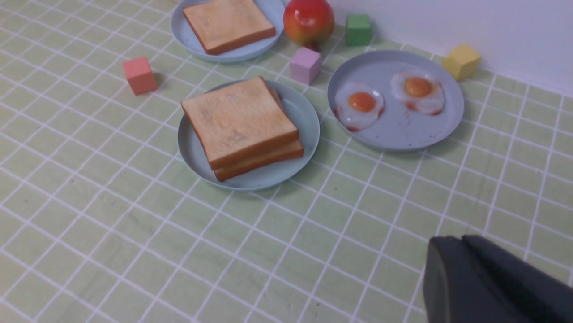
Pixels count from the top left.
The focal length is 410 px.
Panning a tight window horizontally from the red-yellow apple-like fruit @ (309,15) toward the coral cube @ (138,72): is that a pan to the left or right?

left

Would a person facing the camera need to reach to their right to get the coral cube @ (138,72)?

yes

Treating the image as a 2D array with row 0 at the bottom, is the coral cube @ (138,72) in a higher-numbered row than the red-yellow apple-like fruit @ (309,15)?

no

